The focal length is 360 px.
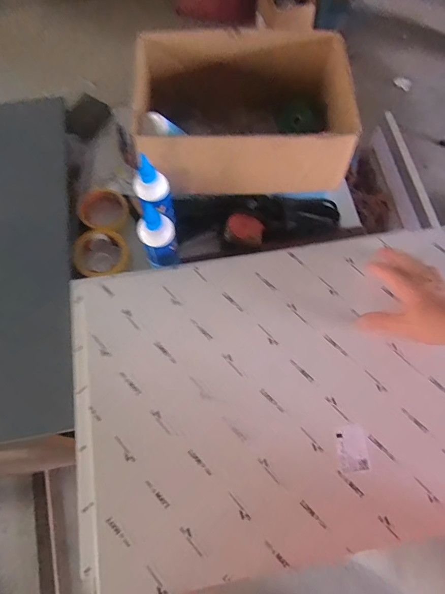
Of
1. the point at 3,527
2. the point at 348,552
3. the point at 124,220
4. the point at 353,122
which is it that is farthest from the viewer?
the point at 3,527

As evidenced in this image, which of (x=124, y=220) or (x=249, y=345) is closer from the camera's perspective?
(x=249, y=345)

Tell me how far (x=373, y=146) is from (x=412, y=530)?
943 mm

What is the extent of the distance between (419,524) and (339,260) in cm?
37.3

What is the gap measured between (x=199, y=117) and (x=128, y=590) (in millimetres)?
824

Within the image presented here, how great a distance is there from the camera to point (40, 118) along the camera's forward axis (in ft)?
2.60

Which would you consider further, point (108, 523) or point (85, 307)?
point (85, 307)

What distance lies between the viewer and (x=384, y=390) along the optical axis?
51.6 cm

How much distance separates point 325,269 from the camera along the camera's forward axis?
0.58 metres

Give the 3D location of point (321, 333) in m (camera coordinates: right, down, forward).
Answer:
(0.148, 0.055, 0.541)

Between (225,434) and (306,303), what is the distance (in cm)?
22.8

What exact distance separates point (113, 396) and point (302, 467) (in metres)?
0.27

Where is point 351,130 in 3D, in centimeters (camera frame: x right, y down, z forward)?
(22.1, -28.4, 61.7)

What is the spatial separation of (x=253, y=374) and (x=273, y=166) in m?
0.34

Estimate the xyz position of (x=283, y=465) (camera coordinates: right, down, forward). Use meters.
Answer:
(0.080, 0.222, 0.477)

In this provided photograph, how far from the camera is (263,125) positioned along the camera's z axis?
809 mm

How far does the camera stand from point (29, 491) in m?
1.24

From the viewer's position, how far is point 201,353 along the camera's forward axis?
0.53m

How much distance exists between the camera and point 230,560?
1.437 ft

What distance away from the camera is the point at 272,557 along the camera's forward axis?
1.450 feet

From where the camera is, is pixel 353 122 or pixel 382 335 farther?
pixel 353 122

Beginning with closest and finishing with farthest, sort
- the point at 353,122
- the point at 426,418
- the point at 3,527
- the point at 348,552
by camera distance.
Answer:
the point at 348,552, the point at 426,418, the point at 353,122, the point at 3,527

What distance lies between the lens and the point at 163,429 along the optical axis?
489 millimetres
